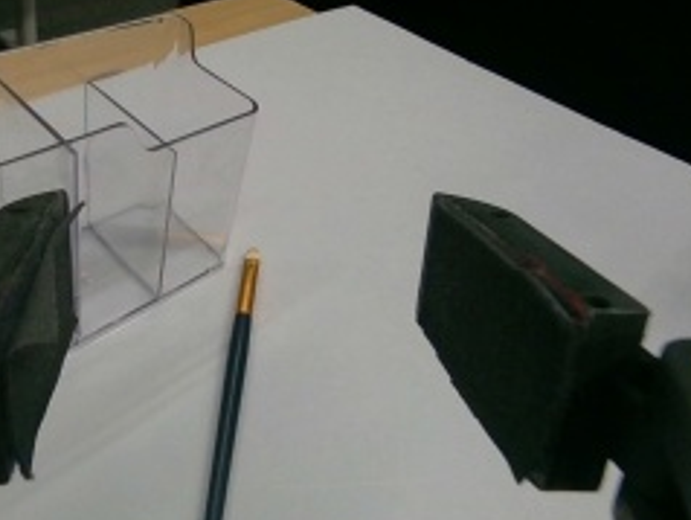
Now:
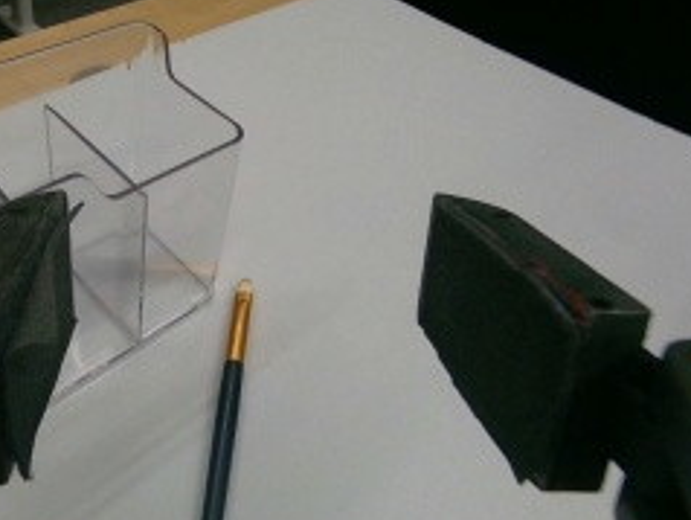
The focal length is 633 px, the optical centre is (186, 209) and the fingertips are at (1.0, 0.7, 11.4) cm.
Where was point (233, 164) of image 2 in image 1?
[247, 138]
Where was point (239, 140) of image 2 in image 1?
[254, 113]
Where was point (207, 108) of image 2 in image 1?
[226, 87]
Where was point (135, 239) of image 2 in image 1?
[158, 208]
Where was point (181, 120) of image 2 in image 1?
[203, 95]
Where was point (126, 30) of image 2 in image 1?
[157, 21]
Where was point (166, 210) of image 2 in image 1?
[186, 185]
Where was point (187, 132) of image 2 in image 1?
[209, 104]
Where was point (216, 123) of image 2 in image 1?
[234, 98]
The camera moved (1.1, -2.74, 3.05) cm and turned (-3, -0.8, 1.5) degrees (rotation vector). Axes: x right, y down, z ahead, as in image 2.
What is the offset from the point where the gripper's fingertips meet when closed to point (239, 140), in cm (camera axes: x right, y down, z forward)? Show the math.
Same point in image 1: (254, 113)
Lens distortion: small
Without the rotation = (254, 113) rotated by (3, 0.8, -1.5) degrees = (261, 77)
Shift in y = 77 − 140 = -63 px
Pixels from centre = 77 − 209 = -132 px
Depth = (focal length × move down − pixels from centre × move ahead) / shift = (633 × (-2.74) − (-132) × 3.05) / (-63) = (-1734.42 − (-402.6)) / (-63) = -1331.82 / (-63) = 21.1 cm
Right of the camera = (x − centre x) × depth / focal length = (239 − 186) × 21.1 / 633 = 1.8 cm
Down from the camera = (y − centre y) × depth / focal length = (140 − 209) × 21.1 / 633 = -2.3 cm
From the fingertips = (right, down, depth) − fingertips = (1.8, -2.3, 21.1) − (1.0, 0.7, 11.4) = (0.8, -3.0, 9.7) cm
Between the fingers? no
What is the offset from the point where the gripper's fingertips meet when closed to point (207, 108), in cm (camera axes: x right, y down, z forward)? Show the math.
Same point in image 1: (226, 87)
Lens distortion: small
Without the rotation = (226, 87) rotated by (3, 0.8, -1.5) degrees = (232, 51)
Shift in y = 51 − 108 = -57 px
Pixels from centre = 51 − 209 = -158 px
Depth = (focal length × move down − pixels from centre × move ahead) / shift = (633 × (-2.74) − (-158) × 3.05) / (-57) = (-1734.42 − (-481.9)) / (-57) = -1252.52 / (-57) = 22.0 cm
Right of the camera = (x − centre x) × depth / focal length = (207 − 186) × 22.0 / 633 = 0.7 cm
Down from the camera = (y − centre y) × depth / focal length = (108 − 209) × 22.0 / 633 = -3.5 cm
From the fingertips = (right, down, depth) − fingertips = (0.7, -3.5, 22.0) − (1.0, 0.7, 11.4) = (-0.3, -4.2, 10.6) cm
Between the fingers? no
